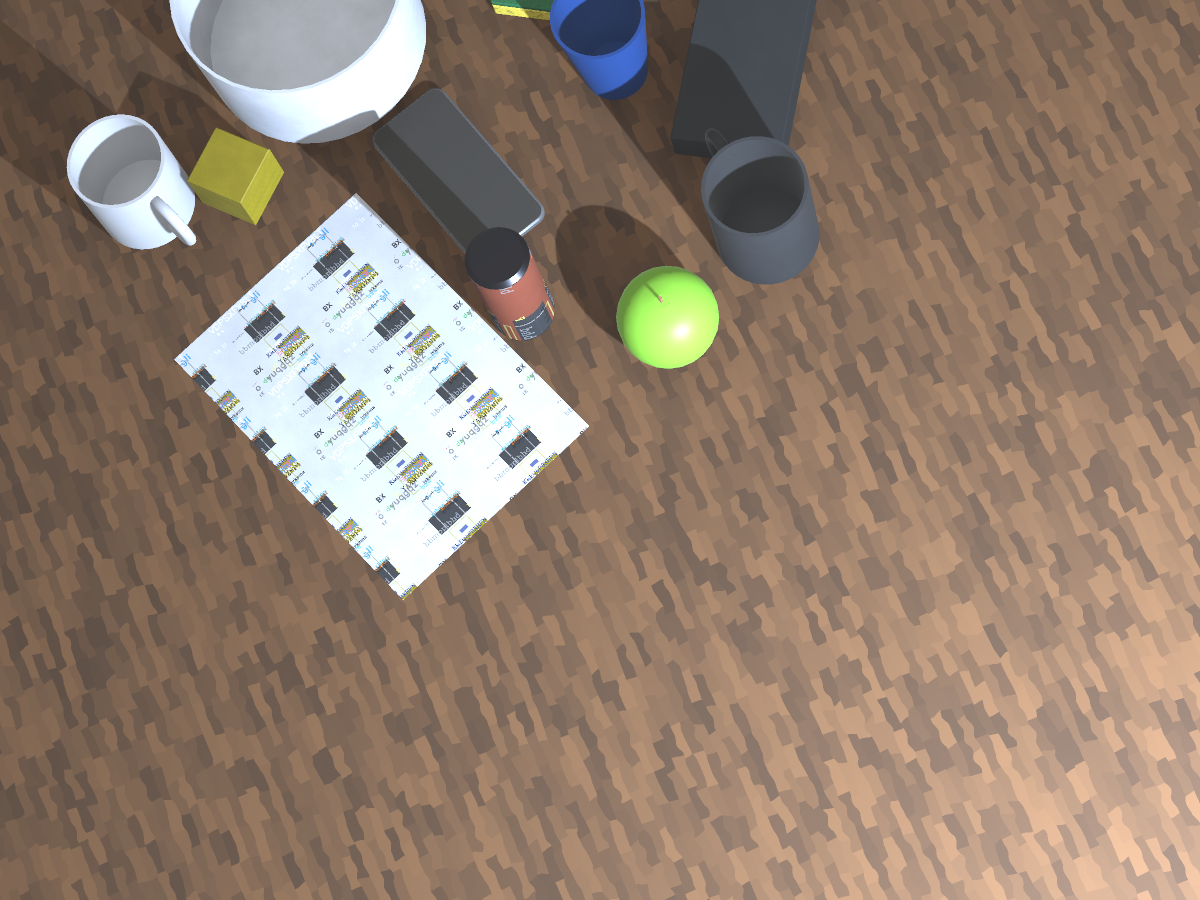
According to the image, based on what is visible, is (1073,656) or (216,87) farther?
(216,87)

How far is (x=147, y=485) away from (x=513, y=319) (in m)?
0.344

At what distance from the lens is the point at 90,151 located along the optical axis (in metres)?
2.724

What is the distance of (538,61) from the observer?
2.763 metres

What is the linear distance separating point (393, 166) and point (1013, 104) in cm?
52.6

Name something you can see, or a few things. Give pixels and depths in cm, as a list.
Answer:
- block (235, 176): 271.3 cm
- mug (759, 208): 268.9 cm

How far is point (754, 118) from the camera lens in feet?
8.790

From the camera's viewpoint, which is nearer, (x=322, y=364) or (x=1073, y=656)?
(x=1073, y=656)

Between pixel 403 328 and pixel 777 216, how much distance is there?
1.074 feet

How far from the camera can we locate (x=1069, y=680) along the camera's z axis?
253.8cm

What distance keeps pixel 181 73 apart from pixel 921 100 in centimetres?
64.5

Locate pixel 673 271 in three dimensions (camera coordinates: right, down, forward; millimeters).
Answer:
(60, -145, 2616)

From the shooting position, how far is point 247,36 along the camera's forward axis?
2.805 m

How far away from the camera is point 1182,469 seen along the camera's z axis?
8.449 ft

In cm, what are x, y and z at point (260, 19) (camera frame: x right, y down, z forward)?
(-29.6, -37.5, 280.9)

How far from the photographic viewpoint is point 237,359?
2721 millimetres

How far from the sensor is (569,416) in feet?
8.738
